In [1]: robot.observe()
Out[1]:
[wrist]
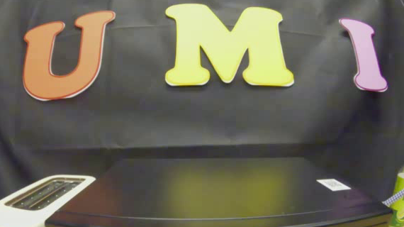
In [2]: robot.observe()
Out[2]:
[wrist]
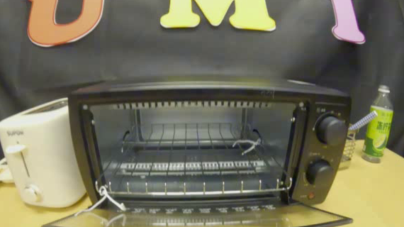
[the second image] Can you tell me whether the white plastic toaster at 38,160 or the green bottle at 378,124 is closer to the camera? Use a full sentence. Depth-wise, of the white plastic toaster at 38,160 and the green bottle at 378,124, the nearer is the white plastic toaster.
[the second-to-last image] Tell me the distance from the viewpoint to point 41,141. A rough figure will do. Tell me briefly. Point 41,141 sits 522 millimeters from the camera.
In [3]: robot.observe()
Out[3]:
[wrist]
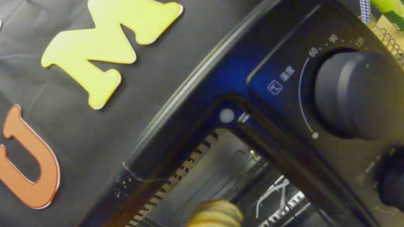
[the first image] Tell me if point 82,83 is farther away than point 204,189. yes
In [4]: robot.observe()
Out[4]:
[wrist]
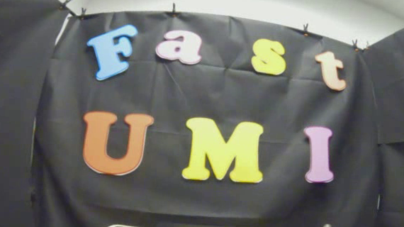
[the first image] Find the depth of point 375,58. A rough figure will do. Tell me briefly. From the lens, point 375,58 is about 605 millimeters away.
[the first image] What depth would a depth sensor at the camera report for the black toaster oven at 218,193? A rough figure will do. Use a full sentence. The camera depth at the black toaster oven at 218,193 is 211 millimeters.
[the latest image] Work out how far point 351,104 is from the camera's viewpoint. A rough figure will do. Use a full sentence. Seen from the camera, point 351,104 lies at a depth of 1113 millimeters.
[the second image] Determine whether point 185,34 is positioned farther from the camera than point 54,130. yes
